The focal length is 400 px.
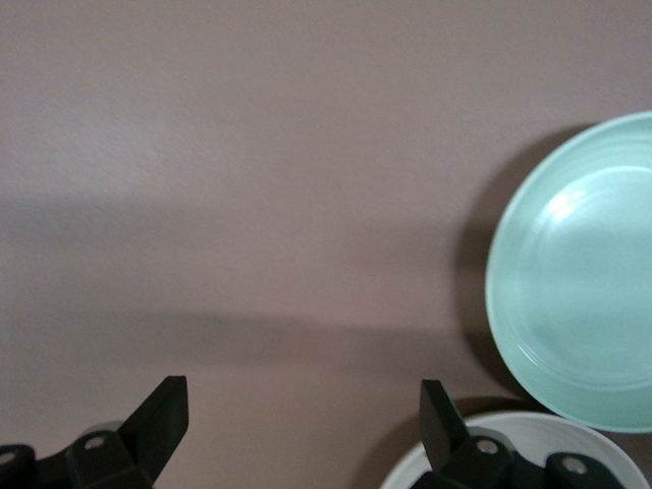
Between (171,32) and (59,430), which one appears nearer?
(171,32)

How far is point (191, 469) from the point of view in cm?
27.9

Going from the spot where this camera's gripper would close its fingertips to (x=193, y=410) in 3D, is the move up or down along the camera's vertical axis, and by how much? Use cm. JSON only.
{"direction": "down", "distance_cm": 5.0}

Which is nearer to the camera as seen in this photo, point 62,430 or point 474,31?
point 474,31

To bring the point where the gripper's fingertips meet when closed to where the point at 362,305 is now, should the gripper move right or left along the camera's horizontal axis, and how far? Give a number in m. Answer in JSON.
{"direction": "right", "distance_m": 0.032}

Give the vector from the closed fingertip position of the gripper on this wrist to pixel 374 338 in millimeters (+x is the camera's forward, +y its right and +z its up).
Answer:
(103, 41, 1)

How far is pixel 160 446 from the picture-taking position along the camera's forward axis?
127mm

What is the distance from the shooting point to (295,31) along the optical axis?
0.24 m

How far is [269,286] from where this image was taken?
0.26m

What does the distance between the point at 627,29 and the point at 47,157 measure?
1.216 feet

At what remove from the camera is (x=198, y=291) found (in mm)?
262

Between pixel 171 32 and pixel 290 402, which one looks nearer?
pixel 171 32

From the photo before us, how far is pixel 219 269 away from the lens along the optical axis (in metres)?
0.26

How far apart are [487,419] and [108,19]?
344 millimetres

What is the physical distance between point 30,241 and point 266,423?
0.20 m

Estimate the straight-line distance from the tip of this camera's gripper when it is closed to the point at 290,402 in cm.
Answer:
11.9

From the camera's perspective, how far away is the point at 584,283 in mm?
255

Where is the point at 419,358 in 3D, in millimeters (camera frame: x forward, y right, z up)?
(270, 62, -75)

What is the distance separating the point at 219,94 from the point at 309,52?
2.41 inches

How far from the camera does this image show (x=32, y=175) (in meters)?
0.25

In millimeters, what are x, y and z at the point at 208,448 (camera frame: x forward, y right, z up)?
(277, -85, -141)

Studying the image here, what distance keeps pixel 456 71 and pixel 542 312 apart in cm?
16.4

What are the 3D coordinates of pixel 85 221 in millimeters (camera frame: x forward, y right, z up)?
(254, -158, 18)

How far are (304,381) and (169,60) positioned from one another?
22.5cm

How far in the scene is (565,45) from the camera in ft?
0.80
